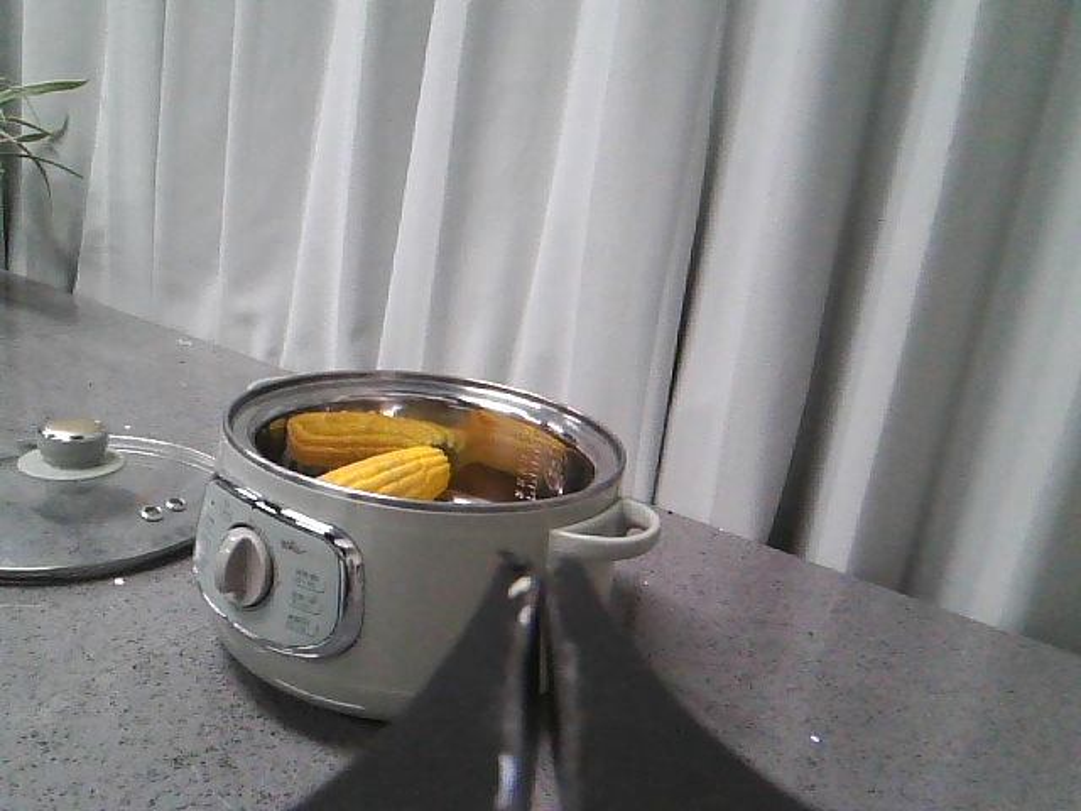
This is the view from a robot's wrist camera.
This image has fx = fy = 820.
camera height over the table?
11.7 inches
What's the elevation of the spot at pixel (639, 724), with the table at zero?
10.0 inches
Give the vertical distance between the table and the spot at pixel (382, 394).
4.8 inches
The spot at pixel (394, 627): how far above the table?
2.8 inches
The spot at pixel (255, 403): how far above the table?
5.2 inches
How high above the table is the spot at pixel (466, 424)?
4.3 inches
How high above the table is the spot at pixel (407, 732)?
9.8 inches
